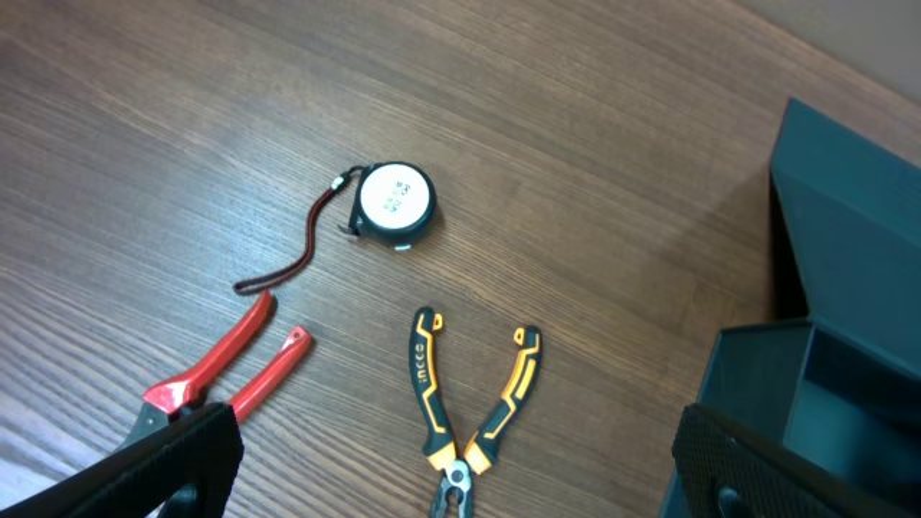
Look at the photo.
Gripper needs to face the orange-and-black pliers near [439, 448]. What's the shift across and up/down (cm)? Round it. Tell me briefly.
Roughly 1 cm to the left and 16 cm down.
I need to center on the red pliers near [174, 397]. Shift left or right? Tell me briefly.
Going by the photo, left.
How far must the end effector move forward until its tips are level with the orange-and-black pliers near [439, 448] (cm)? Round it. Tell me briefly.
Estimated 14 cm.
How much more must the gripper move forward for its fingers to be level with the red pliers near [174, 397] (cm)? Round it. Tell me briefly.
14 cm along the approach axis.
